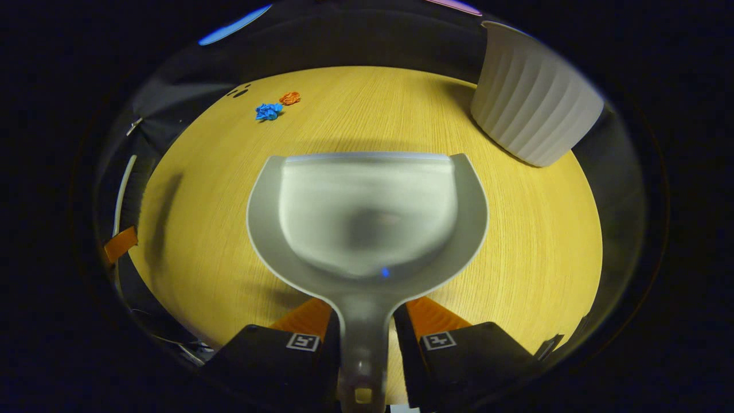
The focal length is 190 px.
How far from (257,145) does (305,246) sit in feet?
0.624

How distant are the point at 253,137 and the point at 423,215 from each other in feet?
0.899

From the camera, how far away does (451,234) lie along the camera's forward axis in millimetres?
146

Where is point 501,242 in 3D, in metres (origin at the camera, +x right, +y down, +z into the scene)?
(0.132, 0.036, 0.145)

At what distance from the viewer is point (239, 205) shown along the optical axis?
0.577 feet

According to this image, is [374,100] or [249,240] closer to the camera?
[249,240]

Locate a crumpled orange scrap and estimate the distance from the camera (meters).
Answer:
(289,98), 0.253 meters

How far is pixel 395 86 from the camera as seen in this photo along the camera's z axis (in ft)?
0.904

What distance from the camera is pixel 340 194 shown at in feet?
0.543

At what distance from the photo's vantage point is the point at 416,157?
0.161 metres

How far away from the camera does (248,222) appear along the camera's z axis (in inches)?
4.74

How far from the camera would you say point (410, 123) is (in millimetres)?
220

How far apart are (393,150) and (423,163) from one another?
4.8 cm

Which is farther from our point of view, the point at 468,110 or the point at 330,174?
the point at 468,110

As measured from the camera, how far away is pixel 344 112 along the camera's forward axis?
23.6 cm

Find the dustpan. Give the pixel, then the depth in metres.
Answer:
[367,212], 0.160 metres

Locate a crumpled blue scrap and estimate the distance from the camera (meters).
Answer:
[268, 111], 0.225 meters

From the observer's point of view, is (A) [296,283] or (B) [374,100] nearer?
(A) [296,283]

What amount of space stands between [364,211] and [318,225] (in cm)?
4.3

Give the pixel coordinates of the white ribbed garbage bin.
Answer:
(530, 103)

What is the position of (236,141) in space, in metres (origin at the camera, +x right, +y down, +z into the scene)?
(-0.219, -0.132, 0.227)
